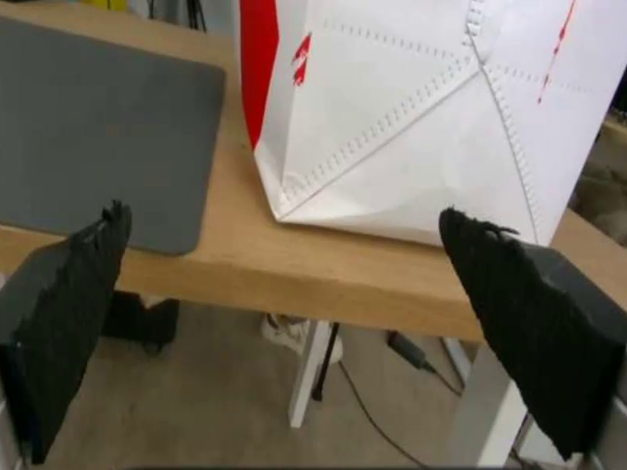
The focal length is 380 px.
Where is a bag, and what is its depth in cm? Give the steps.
Pixel: (421, 85)
Endpoints: (242, 91), (614, 91)
Span in the image = 614 − 242 = 372 px
Real span ≈ 22.7 cm
Distance from the camera = focal length × real span ÷ span in the image = 380 × 22.7 ÷ 372 = 23.2 cm
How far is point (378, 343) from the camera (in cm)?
144.5
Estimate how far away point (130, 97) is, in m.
0.376
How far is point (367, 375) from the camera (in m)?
1.311
